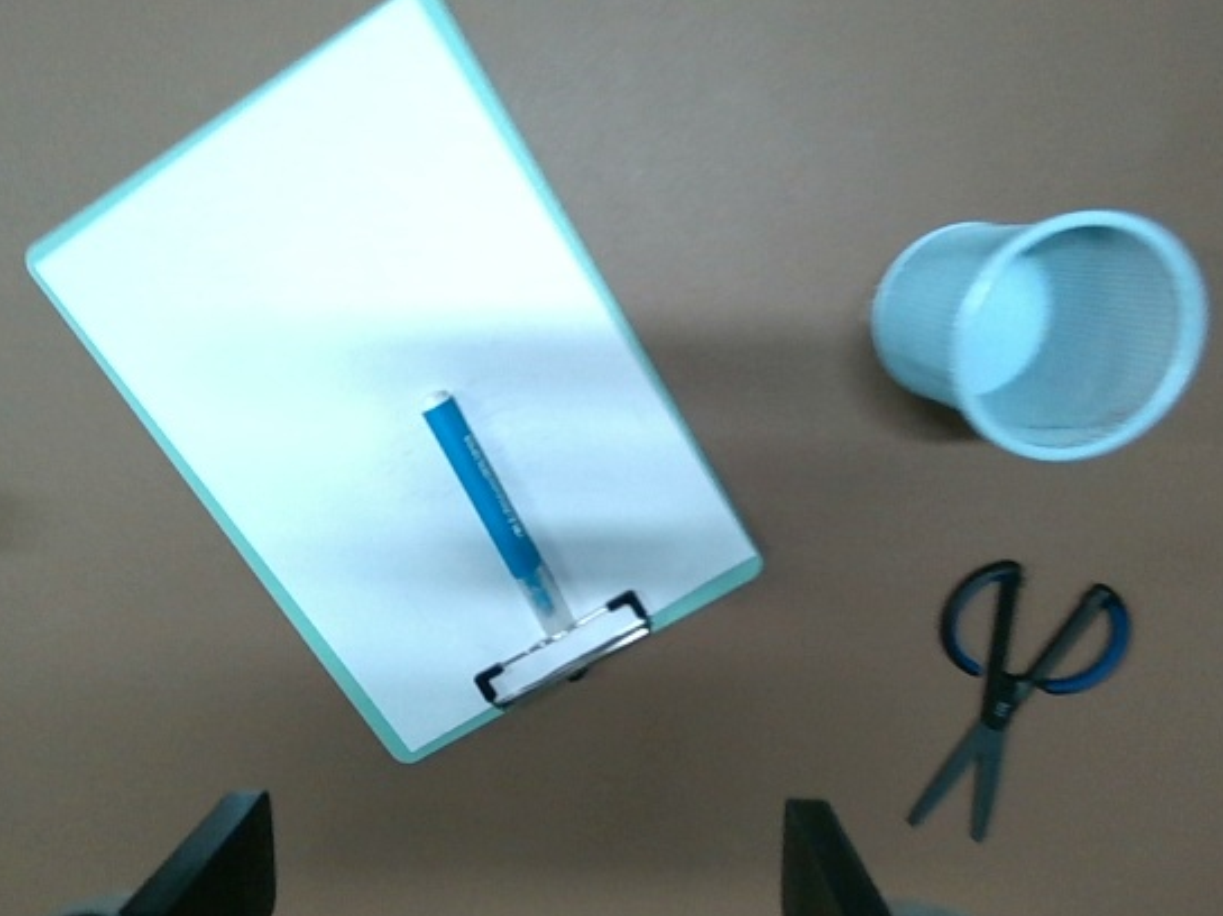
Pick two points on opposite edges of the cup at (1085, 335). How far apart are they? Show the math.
Actual span ≈ 12.6 cm
Edges: (874, 335), (1203, 335)
Span in pixels = 1203 - 874 = 329 px
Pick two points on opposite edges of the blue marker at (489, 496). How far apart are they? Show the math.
Actual span ≈ 13.4 cm
Edges: (434, 397), (563, 631)
Span in pixels = sqrt((563 - 434)^2 + (631 - 397)^2) = 267 px
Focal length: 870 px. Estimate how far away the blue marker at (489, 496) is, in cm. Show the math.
Distance = focal length * actual span / span in pixels = 870 * 13.4 / 267 = 43.7 cm
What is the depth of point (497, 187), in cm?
38.6
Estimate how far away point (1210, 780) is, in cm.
47.6
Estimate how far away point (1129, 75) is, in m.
0.377
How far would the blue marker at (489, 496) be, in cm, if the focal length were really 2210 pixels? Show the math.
Distance = focal length * actual span / span in pixels = 2210 * 13.4 / 267 = 110.9 cm
